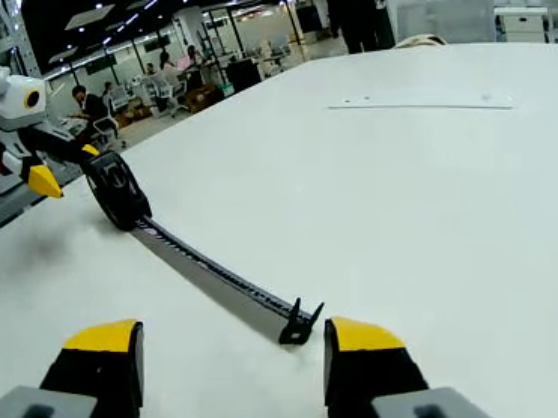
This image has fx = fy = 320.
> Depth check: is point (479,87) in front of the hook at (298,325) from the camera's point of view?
Nope
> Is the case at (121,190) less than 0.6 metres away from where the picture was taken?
Yep
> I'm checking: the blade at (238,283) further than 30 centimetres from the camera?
Nope
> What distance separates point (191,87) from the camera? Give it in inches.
I'd estimate 177.8 inches.
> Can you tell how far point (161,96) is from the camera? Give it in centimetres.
Estimated at 458.4 centimetres.
